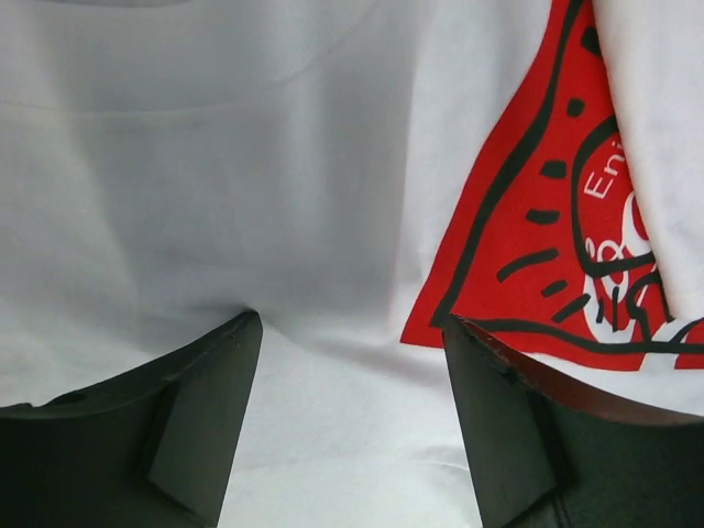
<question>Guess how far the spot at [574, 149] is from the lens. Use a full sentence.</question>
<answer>From the lens, the spot at [574, 149] is about 15.8 centimeters away.</answer>
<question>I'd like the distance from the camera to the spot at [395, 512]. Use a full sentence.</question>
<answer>From the viewpoint of this photo, the spot at [395, 512] is 24.4 centimeters away.</answer>
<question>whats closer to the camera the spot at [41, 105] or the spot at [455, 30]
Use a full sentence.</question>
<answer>Looking at the spot at [41, 105] and the spot at [455, 30], what sits nearer the lens is the spot at [41, 105].</answer>
